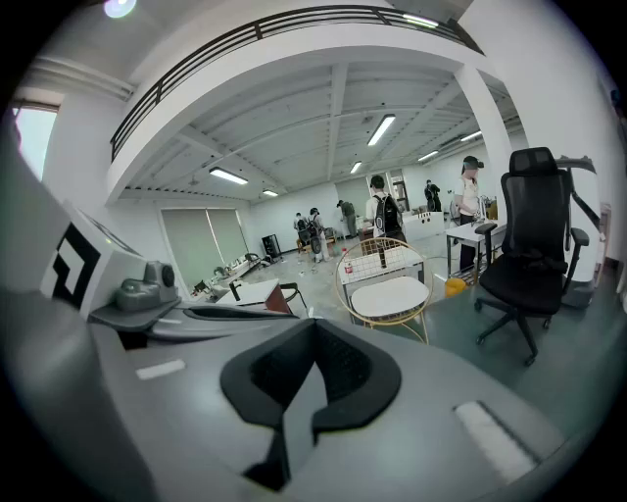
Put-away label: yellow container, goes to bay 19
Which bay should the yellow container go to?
Bay 19
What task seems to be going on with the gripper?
No clear task can be seen
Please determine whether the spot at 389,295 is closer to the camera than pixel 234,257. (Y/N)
Y
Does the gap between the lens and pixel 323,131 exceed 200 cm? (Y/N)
Y
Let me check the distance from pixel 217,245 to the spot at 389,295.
Roughly 504 cm.
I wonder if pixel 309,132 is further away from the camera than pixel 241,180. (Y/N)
N
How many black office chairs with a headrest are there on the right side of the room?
One
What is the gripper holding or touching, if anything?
The gripper doesn't appear to be holding or touching anything.
